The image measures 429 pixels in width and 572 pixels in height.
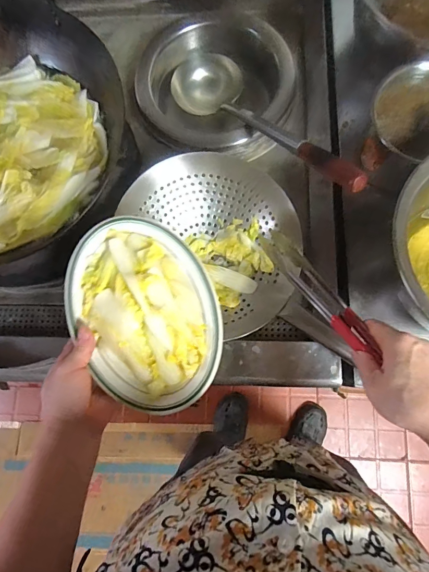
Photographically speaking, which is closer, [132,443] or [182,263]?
[182,263]

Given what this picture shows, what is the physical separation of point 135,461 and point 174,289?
1.037 meters

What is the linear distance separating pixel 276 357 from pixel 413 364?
25.3 cm

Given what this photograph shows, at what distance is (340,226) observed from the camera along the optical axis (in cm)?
59.9

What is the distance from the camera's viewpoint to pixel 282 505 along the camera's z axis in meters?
0.254

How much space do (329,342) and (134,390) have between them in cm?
28.5

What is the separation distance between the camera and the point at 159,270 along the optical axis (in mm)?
464

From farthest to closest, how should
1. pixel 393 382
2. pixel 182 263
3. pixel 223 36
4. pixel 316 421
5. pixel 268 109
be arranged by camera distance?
pixel 316 421, pixel 223 36, pixel 268 109, pixel 182 263, pixel 393 382

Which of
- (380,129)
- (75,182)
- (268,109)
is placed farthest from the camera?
(268,109)

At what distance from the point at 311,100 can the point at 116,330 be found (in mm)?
559

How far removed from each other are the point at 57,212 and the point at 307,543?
53.9cm

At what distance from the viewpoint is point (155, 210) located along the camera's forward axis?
1.989 feet

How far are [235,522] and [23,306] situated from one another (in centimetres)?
55.7

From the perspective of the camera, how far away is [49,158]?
606 millimetres

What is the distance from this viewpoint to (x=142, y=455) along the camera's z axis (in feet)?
4.164

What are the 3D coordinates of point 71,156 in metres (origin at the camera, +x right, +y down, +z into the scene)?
(-0.233, -0.211, 0.603)

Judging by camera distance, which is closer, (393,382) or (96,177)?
(393,382)

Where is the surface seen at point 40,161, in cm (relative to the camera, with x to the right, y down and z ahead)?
(-28.4, -20.4, 60.7)

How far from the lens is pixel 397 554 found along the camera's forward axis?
25.1cm

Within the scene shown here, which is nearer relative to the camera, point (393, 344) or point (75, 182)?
point (393, 344)

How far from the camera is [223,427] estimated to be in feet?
4.029

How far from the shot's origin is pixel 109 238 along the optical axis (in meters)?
0.477

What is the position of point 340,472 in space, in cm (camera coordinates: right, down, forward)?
(12.6, 18.8, 36.2)
